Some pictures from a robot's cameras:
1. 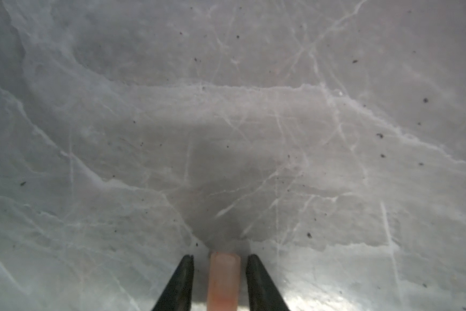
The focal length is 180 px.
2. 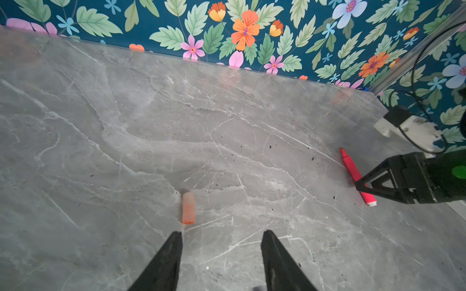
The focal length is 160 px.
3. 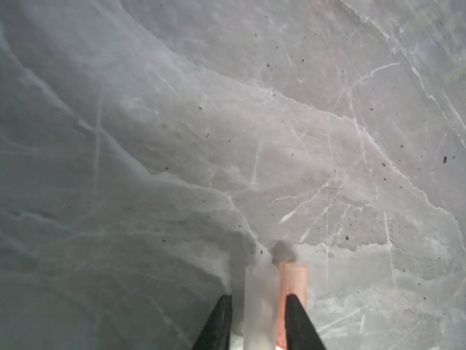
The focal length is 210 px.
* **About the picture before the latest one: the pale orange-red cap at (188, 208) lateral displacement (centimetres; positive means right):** -4
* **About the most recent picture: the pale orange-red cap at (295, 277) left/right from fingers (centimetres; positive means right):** 2
